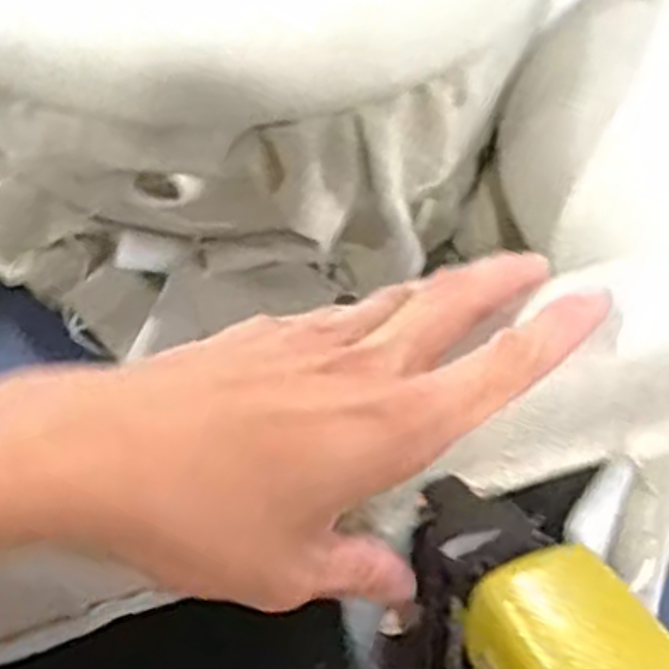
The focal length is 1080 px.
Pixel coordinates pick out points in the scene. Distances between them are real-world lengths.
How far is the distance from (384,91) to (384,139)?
4.1 centimetres

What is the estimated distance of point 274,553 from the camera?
11.54 inches

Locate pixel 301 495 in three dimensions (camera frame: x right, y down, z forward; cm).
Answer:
(-0.9, 4.3, 29.1)

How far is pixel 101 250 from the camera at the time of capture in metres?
0.775

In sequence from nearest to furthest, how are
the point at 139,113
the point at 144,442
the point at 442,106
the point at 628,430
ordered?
the point at 144,442, the point at 628,430, the point at 139,113, the point at 442,106

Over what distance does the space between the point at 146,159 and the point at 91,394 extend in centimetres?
37.9

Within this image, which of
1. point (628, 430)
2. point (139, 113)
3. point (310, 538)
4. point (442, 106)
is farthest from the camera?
point (442, 106)

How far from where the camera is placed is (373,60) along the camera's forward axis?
1.918 feet

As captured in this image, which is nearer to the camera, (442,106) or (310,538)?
(310,538)

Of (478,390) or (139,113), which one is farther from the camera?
(139,113)

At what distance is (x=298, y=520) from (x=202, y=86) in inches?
13.34

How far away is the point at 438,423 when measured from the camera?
304mm

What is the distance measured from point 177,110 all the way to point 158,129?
0.072 feet

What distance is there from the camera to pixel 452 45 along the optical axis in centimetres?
61.2

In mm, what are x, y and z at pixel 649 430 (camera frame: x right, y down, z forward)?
(105, 32, 371)

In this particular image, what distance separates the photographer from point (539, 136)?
0.707m

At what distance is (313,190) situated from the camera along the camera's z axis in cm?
63.9

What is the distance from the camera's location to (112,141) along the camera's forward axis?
0.631 meters

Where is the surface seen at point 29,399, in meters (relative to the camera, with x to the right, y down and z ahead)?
(-0.078, 0.017, 0.272)

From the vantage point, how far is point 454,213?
79.7 cm

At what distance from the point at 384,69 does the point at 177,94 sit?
115 mm

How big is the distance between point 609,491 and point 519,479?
3.9cm
